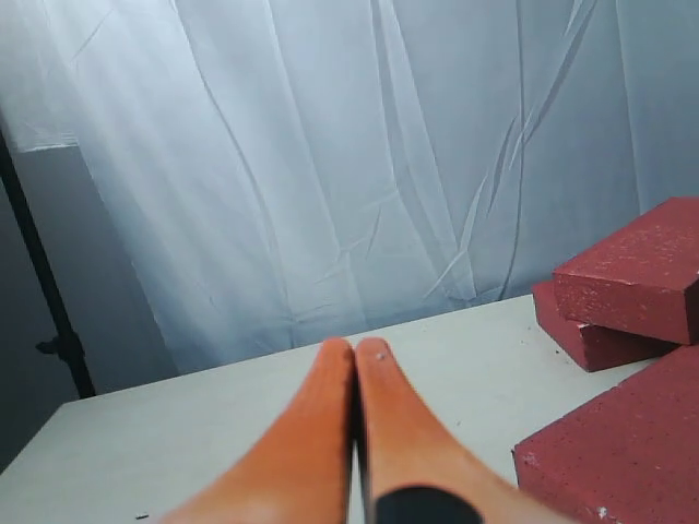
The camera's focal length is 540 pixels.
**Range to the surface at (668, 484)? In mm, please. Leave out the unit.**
308

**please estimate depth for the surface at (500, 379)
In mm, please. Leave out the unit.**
540

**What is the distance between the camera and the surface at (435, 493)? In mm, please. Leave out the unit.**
63

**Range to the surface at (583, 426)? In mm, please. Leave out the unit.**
372

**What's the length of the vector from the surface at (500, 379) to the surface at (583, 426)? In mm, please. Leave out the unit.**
168

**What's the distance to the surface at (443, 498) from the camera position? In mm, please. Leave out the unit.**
62

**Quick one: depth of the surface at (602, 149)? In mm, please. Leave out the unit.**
684

